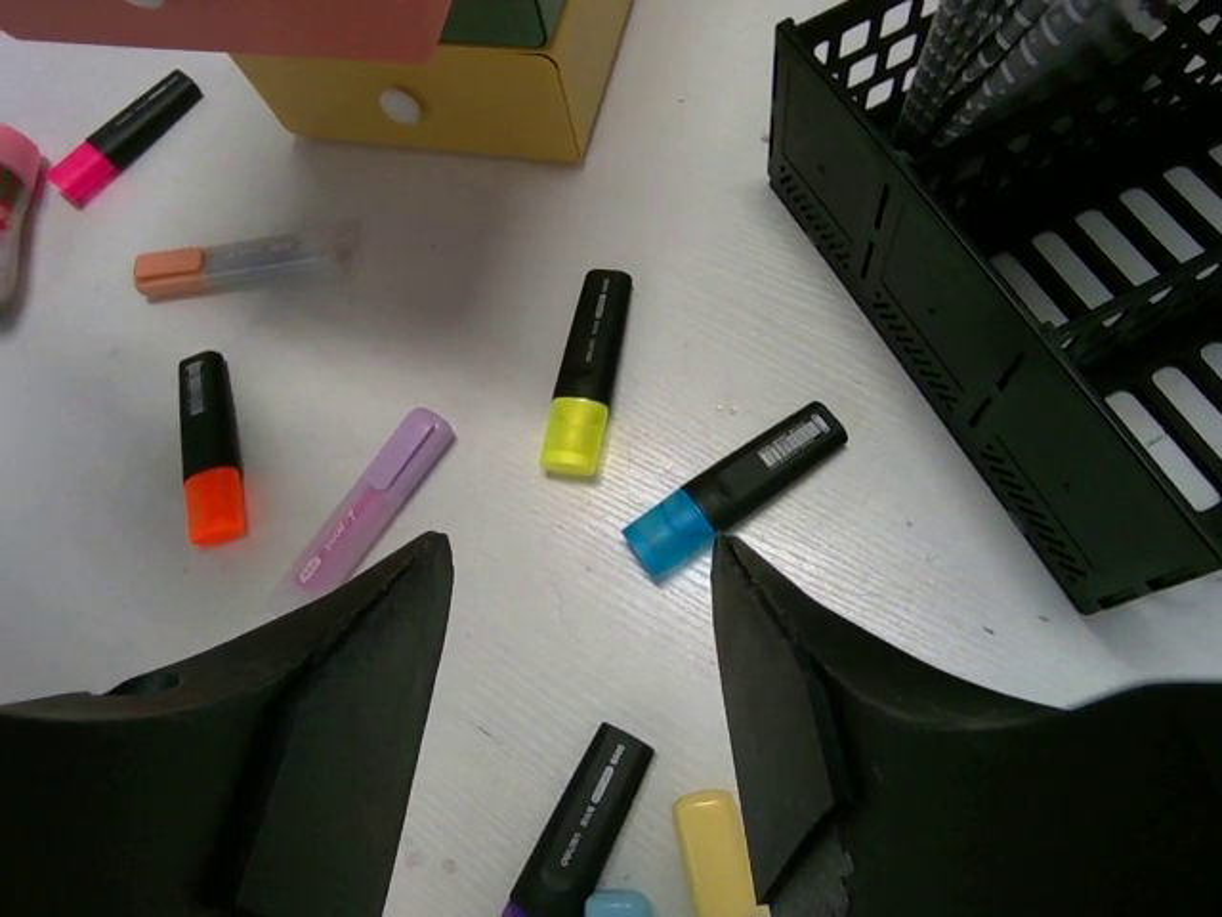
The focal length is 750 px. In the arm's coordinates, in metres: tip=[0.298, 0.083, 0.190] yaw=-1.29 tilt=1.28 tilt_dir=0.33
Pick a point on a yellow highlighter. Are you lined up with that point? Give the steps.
Yellow highlighter: at (718, 883)
Going straight down, the gripper lands at: (660, 669)
Offset right in the picture ≈ 0.022 m
Offset up in the picture ≈ -0.077 m
Picture right, in the arm's axes = (cos(yaw), sin(yaw)) = (cos(-1.29), sin(-1.29)) = (0.277, -0.961)
Picture up, in the arm's axes = (-sin(yaw), cos(yaw)) = (0.961, 0.277)
Move = offset right * picture right + offset up * picture up = 0.022 * (0.277, -0.961) + (-0.077) * (0.961, 0.277) = (-0.068, -0.042) m
Target = tip + move = (0.298, 0.083) + (-0.068, -0.042) = (0.230, 0.041) m
Distance to move = sqrt((-0.068)^2 + (-0.042)^2) = 0.080 m
Lined up (within 0.02 m)? 0.080 >= 0.02, so no
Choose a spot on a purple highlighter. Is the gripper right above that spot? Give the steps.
Purple highlighter: at (422, 438)
Going straight down, the gripper lands at: (660, 669)
Offset right in the picture ≈ -0.107 m
Offset up in the picture ≈ 0.104 m
Picture right, in the arm's axes = (cos(yaw), sin(yaw)) = (cos(-1.29), sin(-1.29)) = (0.277, -0.961)
Picture up, in the arm's axes = (-sin(yaw), cos(yaw)) = (0.961, 0.277)
Move = offset right * picture right + offset up * picture up = -0.107 * (0.277, -0.961) + 0.104 * (0.961, 0.277) = (0.070, 0.132) m
Target = tip + move = (0.298, 0.083) + (0.070, 0.132) = (0.368, 0.215) m
Distance to move = sqrt(0.070^2 + 0.132^2) = 0.149 m
Lined up (within 0.02 m)? 0.149 >= 0.02, so no
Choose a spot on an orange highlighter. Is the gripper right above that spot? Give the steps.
Orange highlighter: at (214, 491)
Going straight down, the gripper lands at: (660, 669)
Offset right in the picture ≈ -0.211 m
Offset up in the picture ≈ 0.082 m
Picture right, in the arm's axes = (cos(yaw), sin(yaw)) = (cos(-1.29), sin(-1.29)) = (0.277, -0.961)
Picture up, in the arm's axes = (-sin(yaw), cos(yaw)) = (0.961, 0.277)
Move = offset right * picture right + offset up * picture up = -0.211 * (0.277, -0.961) + 0.082 * (0.961, 0.277) = (0.020, 0.225) m
Target = tip + move = (0.298, 0.083) + (0.020, 0.225) = (0.318, 0.308) m
Distance to move = sqrt(0.020^2 + 0.225^2) = 0.226 m
Lined up (within 0.02 m)? 0.226 >= 0.02, so no
